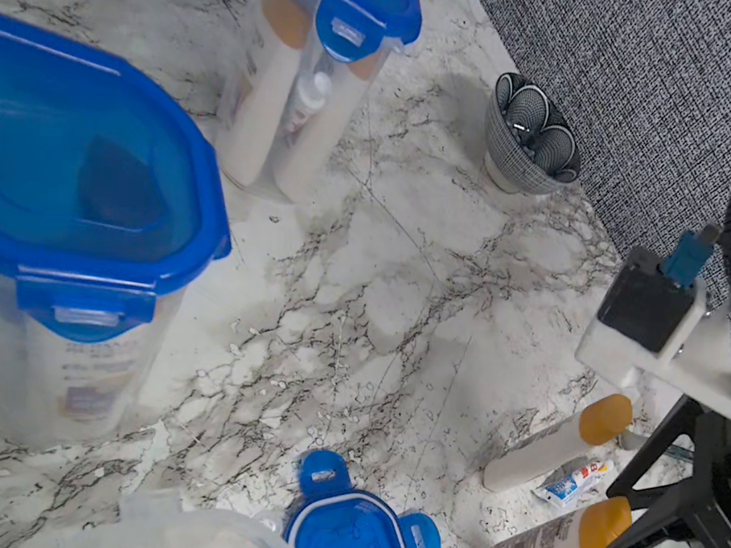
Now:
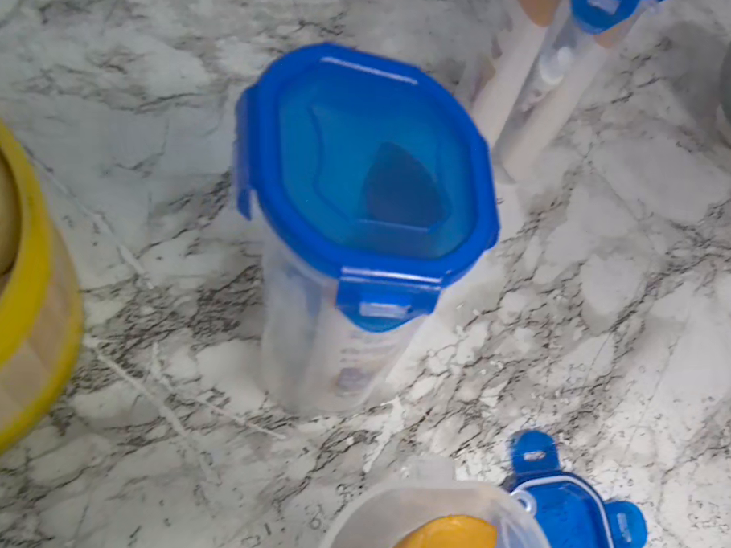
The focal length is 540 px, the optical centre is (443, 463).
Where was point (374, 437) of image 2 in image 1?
[131, 466]
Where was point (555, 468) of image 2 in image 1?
[346, 487]
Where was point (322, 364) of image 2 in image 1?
[42, 384]
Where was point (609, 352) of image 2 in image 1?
[397, 371]
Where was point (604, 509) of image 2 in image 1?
[397, 523]
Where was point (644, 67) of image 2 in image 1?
[418, 109]
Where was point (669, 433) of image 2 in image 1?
[458, 446]
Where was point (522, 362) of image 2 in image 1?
[306, 382]
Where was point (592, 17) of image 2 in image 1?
[339, 46]
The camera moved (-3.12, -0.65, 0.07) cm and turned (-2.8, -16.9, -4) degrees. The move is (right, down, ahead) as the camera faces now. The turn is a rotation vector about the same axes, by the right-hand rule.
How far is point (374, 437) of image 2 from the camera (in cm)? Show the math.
In image 1: (131, 466)
Lens distortion: small
Corrected for the turn = (131, 466) rotated by (2.8, 16.9, 4) degrees = (318, 426)
Parallax in x = 318 - 374 = -56 px
Pixels from centre = 318 - 443 = -125 px
Depth = (focal length · move right - pixels from centre · move ahead) / parallax = (540 · (-3.12) - (-125) · 0.07) / (-56) = (-1684.8 - (-8.75)) / (-56) = -1676.05 / (-56) = 29.9 cm
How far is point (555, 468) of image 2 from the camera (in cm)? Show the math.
In image 1: (346, 487)
Lens distortion: small
Corrected for the turn = (346, 487) rotated by (2.8, 16.9, 4) degrees = (506, 459)
Parallax in x = 506 - 555 = -49 px
Pixels from centre = 506 - 443 = 63 px
Depth = (focal length · move right - pixels from centre · move ahead) / parallax = (540 · (-3.12) - 63 · 0.07) / (-49) = (-1684.8 - 4.41) / (-49) = -1689.21 / (-49) = 34.5 cm
